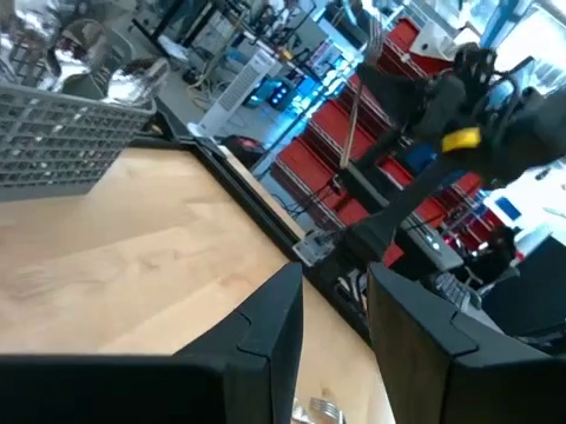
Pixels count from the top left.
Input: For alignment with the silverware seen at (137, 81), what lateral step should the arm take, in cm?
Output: 16.7 cm to the left to line up with the silverware seen at (137, 81).
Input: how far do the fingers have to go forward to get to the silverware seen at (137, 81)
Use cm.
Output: 28.0 cm from the fingertips.
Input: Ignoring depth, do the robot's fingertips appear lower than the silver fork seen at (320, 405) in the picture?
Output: No.
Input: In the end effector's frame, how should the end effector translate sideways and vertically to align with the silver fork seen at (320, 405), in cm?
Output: The sideways and vertical offset from the gripper's axis to the silver fork seen at (320, 405) is 0.9 cm to the right and 32.9 cm down.
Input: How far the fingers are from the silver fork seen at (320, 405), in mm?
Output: Estimated at 424 mm.
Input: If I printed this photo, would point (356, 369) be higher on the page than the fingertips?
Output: No.
